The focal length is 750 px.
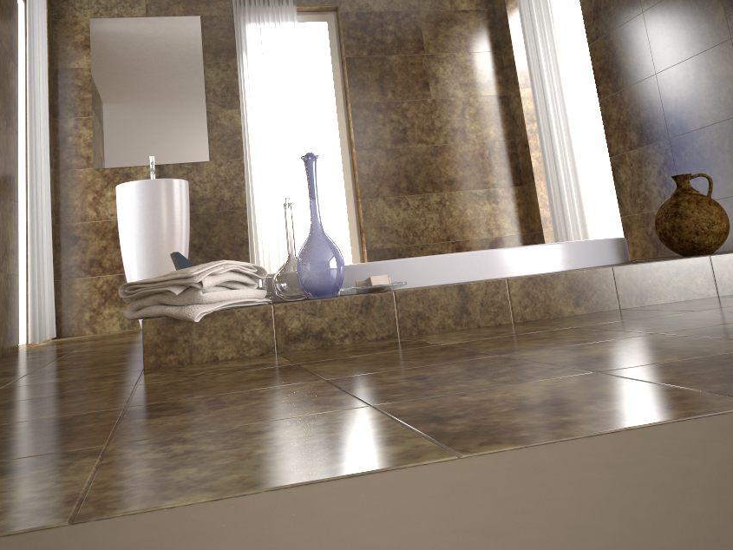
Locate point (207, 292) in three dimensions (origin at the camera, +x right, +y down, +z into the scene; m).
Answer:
(-0.41, 0.04, 1.98)

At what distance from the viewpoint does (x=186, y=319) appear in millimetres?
1945

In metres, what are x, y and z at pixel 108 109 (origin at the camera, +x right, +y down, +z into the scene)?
(-1.77, -1.11, 4.99)

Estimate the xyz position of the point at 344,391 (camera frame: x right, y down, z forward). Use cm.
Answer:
(-3, 17, 123)

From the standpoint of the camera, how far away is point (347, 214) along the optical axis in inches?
216

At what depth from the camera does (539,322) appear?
6.99 ft

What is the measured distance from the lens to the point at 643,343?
4.68 ft

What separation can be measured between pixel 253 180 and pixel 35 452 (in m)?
4.33

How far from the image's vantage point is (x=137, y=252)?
4.65 metres

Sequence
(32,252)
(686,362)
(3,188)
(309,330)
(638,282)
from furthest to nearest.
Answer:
(32,252) > (3,188) > (638,282) > (309,330) > (686,362)

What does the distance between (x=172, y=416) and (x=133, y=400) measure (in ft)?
0.89

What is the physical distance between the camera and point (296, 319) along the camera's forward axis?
6.73ft

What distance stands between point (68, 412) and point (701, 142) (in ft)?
11.0

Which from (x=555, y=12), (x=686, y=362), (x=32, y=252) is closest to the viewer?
(x=686, y=362)

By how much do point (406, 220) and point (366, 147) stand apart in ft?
1.99

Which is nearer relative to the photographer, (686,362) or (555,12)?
(686,362)

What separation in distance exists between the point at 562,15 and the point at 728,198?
2402 millimetres

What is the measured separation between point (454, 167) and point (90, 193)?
258 centimetres

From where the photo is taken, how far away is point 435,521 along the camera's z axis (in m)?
0.57

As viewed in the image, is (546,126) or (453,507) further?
(546,126)

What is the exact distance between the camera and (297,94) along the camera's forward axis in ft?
17.4

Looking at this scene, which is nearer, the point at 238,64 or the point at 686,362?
the point at 686,362

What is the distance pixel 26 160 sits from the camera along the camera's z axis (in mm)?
4686
